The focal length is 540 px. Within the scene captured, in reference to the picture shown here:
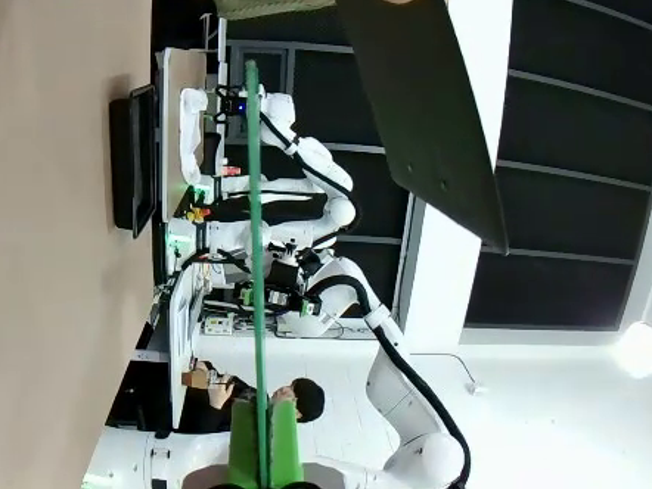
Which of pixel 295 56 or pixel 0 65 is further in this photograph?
pixel 295 56

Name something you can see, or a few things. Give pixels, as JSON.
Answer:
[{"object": "PCB", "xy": [252, 221]}]

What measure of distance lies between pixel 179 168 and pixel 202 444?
1.39 meters

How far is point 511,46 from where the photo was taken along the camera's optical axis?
4622 millimetres

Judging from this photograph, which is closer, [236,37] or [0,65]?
[0,65]

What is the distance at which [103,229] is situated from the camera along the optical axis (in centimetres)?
59.7

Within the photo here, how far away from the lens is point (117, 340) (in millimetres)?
669

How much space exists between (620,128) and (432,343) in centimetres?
306.8

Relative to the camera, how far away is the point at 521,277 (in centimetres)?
556.4

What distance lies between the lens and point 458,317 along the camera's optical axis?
17.521ft

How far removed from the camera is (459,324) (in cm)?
537.1

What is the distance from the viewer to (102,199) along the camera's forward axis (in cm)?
58.5

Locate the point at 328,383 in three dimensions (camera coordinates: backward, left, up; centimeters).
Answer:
(-477.5, -3.2, -126.9)

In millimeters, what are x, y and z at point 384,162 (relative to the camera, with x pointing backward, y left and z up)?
(-5053, -561, 781)

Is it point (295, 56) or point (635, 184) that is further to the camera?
point (635, 184)

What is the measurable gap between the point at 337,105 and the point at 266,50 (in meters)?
0.81

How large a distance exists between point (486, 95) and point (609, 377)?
3.23 meters

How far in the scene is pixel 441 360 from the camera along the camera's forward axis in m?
5.24
